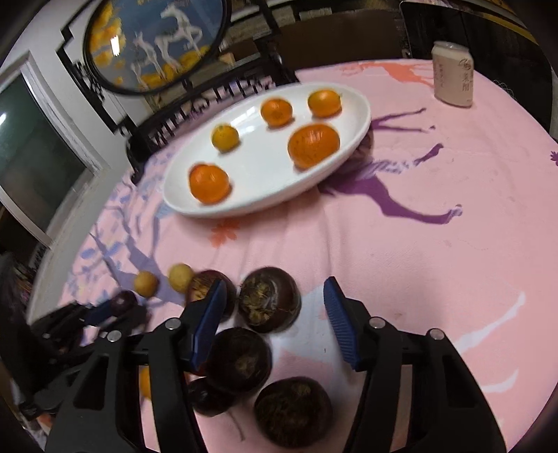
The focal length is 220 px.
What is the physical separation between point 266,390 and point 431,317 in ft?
0.331

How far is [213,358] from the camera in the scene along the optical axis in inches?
3.78

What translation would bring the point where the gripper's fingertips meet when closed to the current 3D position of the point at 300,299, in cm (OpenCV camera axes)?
(1.4, 0.9, 0.1)

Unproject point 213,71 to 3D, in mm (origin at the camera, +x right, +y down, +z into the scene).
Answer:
(-337, -836, 892)

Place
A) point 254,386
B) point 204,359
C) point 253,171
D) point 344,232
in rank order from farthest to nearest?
point 253,171
point 344,232
point 254,386
point 204,359

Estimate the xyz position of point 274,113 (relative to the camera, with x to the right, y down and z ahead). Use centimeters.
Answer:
(-0.1, -14.0, 23.9)

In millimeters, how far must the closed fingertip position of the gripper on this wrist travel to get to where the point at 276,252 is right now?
33

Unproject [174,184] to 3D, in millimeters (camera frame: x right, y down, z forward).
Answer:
(-123, -53, 237)

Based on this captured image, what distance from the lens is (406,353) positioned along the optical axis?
2.39 inches

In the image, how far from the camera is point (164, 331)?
2.68 inches

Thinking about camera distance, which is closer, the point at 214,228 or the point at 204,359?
the point at 204,359

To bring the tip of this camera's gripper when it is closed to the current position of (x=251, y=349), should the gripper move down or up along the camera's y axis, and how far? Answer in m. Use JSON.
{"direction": "down", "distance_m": 0.030}

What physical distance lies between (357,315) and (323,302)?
43 millimetres

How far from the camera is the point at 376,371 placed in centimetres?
5.1

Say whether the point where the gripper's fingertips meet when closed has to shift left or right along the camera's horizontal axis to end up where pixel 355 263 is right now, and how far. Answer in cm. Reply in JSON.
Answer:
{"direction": "right", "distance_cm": 5.0}

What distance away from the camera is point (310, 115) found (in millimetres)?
251

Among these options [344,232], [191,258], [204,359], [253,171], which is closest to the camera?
[204,359]

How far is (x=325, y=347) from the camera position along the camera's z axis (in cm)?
10.8

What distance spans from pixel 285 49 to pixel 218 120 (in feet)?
2.752

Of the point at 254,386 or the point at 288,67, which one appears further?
the point at 288,67

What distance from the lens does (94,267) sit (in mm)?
269

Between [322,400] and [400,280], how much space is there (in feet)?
0.271

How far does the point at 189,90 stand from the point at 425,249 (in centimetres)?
44.0

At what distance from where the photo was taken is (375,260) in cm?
12.6

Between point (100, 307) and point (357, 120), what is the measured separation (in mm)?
313

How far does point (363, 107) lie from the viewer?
179 mm
